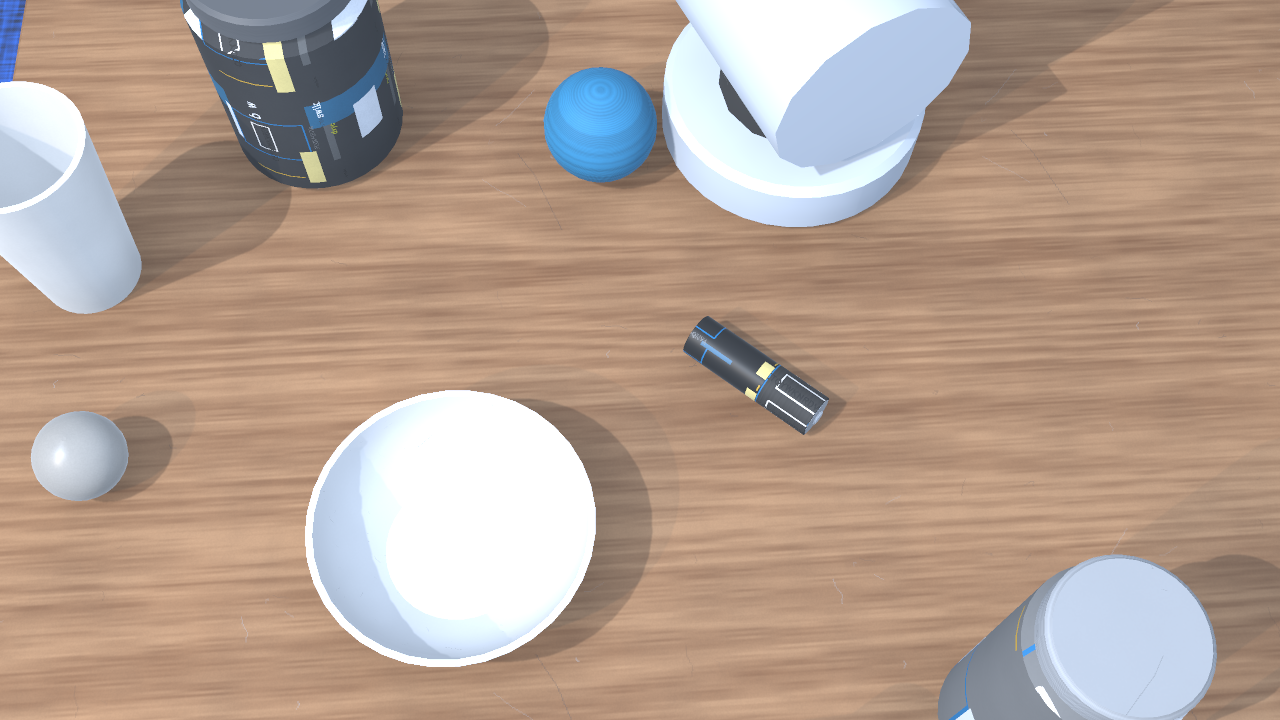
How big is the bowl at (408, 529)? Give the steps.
Real span ≈ 12.2 cm
Edges: (305, 529), (595, 529)
Span in the image = 595 - 305 = 290 px
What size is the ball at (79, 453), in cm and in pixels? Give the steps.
Real span ≈ 3.9 cm
Edges: (79, 411), (79, 500)
Span in the image = 500 - 411 = 89 px
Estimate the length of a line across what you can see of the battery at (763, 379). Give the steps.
Real span ≈ 7.1 cm
Edges: (693, 331), (819, 418)
Span in the image = √((819 - 693)² + (418 - 331)²) = 153 px
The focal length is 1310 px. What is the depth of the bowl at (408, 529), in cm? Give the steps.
Distance = focal length × real span / span in the image = 1310 × 12.2 / 290 = 55.1 cm
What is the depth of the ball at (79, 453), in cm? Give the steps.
Distance = focal length × real span / span in the image = 1310 × 3.9 / 89 = 57.4 cm
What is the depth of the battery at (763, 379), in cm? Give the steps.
Distance = focal length × real span / span in the image = 1310 × 7.1 / 153 = 60.8 cm
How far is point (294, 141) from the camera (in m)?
0.625
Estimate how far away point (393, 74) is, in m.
0.653
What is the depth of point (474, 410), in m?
0.586
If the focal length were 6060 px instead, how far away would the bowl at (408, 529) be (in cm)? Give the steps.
Distance = focal length × real span / span in the image = 6060 × 12.2 / 290 = 254.9 cm
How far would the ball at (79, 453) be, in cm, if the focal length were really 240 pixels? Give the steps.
Distance = focal length × real span / span in the image = 240 × 3.9 / 89 = 10.5 cm
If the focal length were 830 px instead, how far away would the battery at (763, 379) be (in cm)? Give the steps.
Distance = focal length × real span / span in the image = 830 × 7.1 / 153 = 38.5 cm
